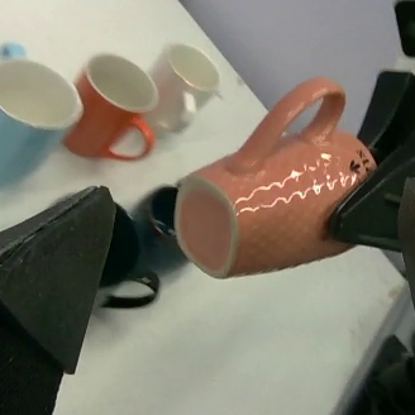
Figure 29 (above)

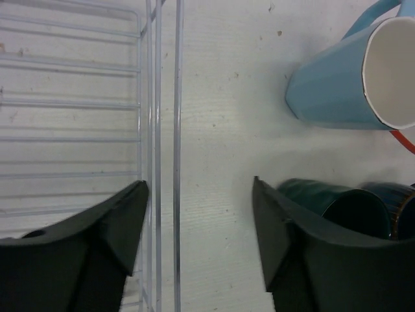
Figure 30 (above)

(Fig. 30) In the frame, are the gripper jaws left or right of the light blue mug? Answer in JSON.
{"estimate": "left"}

